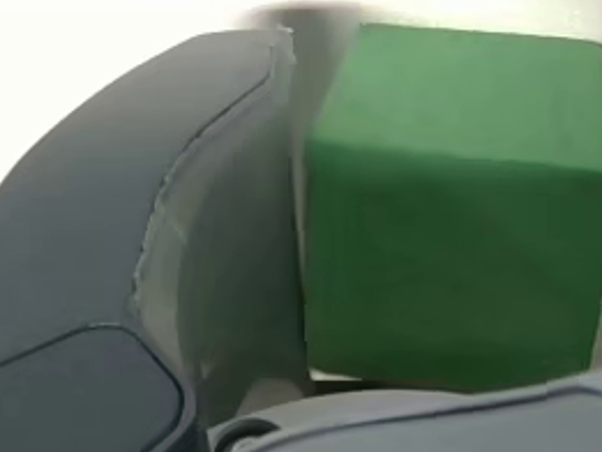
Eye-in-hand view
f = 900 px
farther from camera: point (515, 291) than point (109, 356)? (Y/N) Y
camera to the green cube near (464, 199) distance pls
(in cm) 11.3 cm
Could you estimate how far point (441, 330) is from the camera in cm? 12.4 cm
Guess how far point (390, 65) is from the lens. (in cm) 12.9 cm
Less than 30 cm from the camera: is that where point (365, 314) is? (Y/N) Y
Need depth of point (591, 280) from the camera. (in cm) 11.6 cm
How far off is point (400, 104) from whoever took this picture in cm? 12.0 cm
